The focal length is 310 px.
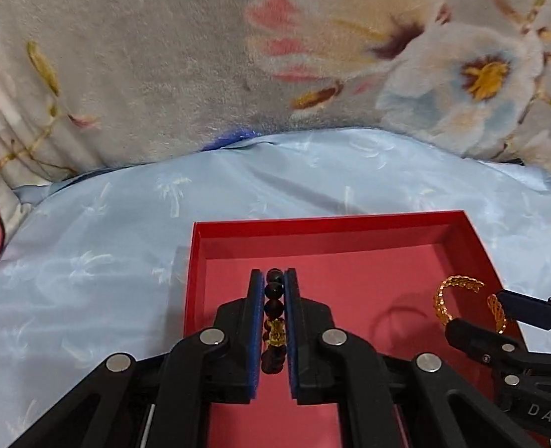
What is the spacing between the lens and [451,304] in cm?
23.9

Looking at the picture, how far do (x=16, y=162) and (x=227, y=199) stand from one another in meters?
0.328

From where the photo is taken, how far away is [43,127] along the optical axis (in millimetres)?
277

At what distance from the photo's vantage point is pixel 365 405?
0.182 feet

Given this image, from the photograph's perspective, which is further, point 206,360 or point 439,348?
point 439,348

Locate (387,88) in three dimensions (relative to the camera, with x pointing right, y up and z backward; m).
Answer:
(0.116, 0.137, -0.277)

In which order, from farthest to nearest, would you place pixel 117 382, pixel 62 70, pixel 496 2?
pixel 62 70 > pixel 496 2 > pixel 117 382

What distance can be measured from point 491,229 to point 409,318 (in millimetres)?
151

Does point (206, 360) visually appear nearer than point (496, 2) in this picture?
Yes

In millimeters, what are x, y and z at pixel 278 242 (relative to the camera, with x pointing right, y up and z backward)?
(2, -15, -252)

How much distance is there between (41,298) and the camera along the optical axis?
0.707 ft

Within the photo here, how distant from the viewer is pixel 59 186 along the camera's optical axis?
1.021 ft

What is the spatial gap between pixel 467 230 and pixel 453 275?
47 mm

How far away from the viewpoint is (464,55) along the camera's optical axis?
0.232m

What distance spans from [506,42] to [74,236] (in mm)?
488

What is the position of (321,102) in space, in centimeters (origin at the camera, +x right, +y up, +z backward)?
(4.7, 12.3, -29.4)

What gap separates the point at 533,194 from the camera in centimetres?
30.9

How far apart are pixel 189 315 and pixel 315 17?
250 millimetres

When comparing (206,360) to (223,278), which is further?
(223,278)

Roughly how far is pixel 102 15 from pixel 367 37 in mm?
241

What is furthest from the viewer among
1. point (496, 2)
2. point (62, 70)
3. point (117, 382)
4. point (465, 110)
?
point (465, 110)

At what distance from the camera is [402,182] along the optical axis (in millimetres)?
303

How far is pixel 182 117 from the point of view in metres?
0.300
